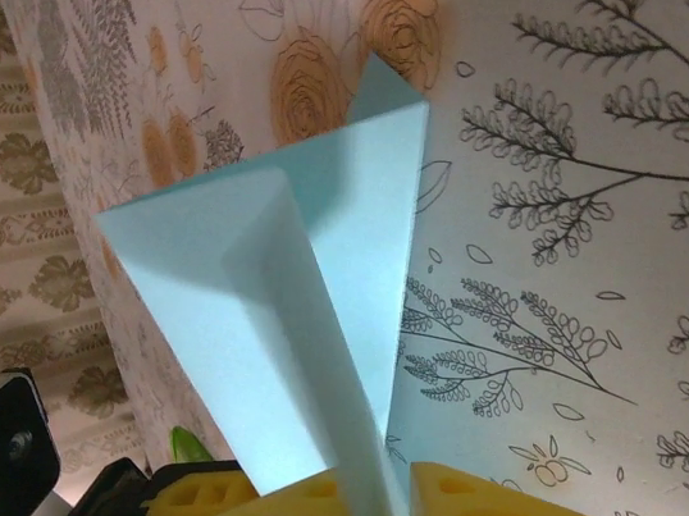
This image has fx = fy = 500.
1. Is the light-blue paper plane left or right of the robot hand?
I'm going with left.
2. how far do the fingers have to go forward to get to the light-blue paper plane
Still 26 millimeters.
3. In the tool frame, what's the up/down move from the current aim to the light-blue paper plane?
Around 34 millimeters up, I think.
